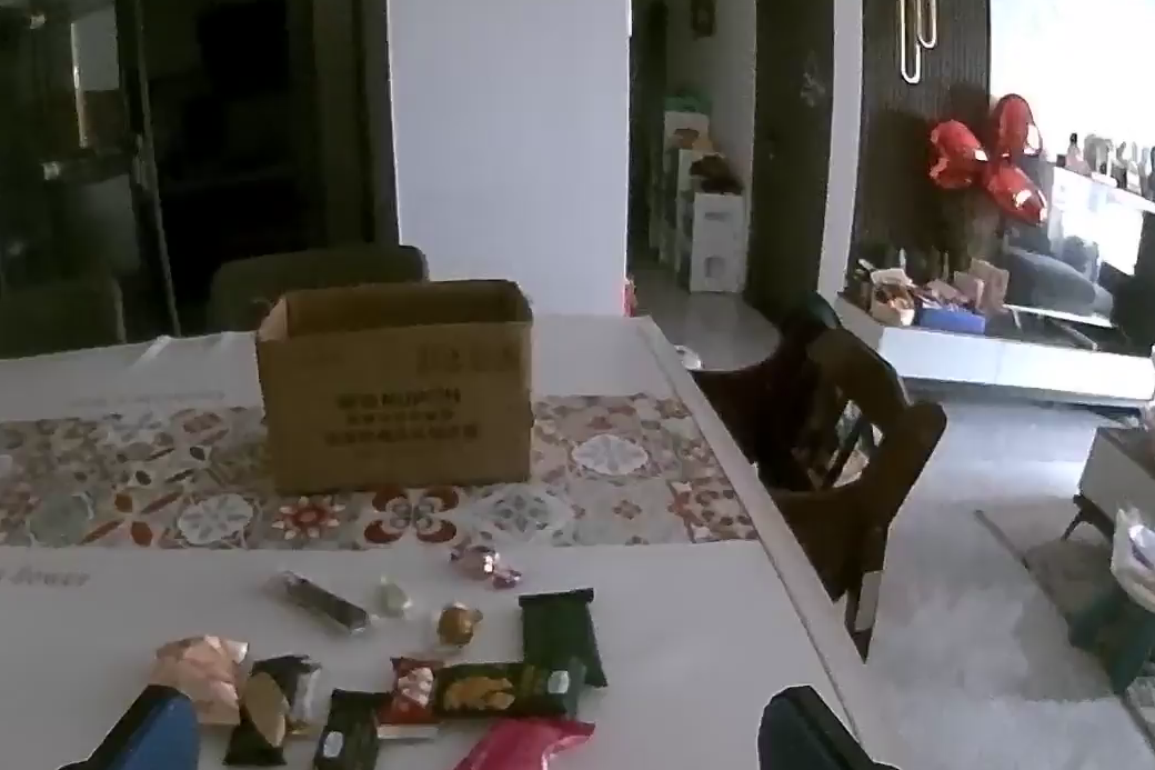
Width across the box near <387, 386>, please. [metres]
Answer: 0.22 m
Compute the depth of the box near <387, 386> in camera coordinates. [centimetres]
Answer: 55 cm
